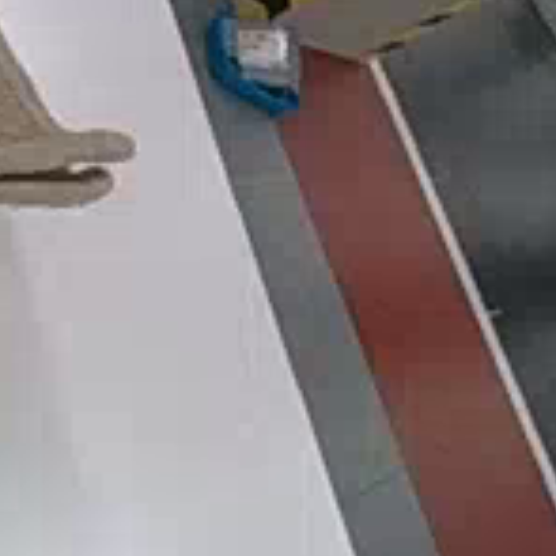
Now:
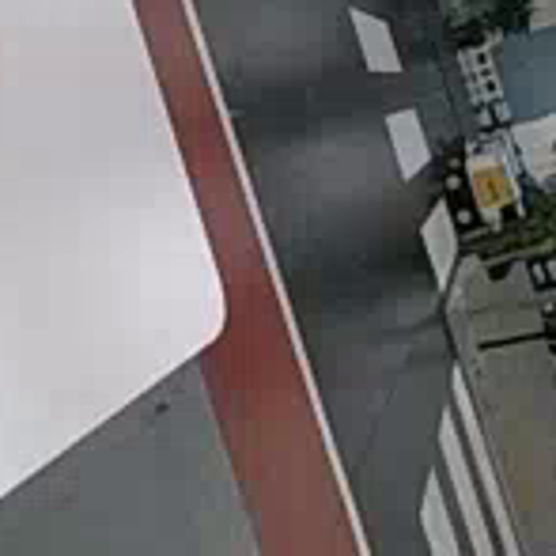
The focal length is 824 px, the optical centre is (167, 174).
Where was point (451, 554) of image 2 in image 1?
out of view
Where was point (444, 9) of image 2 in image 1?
out of view
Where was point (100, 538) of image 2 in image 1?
out of view
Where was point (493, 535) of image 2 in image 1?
out of view
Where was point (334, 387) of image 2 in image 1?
out of view
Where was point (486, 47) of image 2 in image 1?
out of view
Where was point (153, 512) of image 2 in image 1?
out of view
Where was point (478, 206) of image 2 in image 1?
out of view
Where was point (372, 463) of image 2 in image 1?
out of view
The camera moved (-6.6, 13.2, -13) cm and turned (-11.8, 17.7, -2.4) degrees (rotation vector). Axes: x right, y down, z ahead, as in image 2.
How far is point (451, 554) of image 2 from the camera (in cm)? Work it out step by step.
Match in image 1: out of view, so can't triangulate
Depth ≈ 439.1 cm
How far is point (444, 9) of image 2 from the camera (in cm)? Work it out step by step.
Match in image 1: out of view, so can't triangulate
Depth ≈ 1391.5 cm
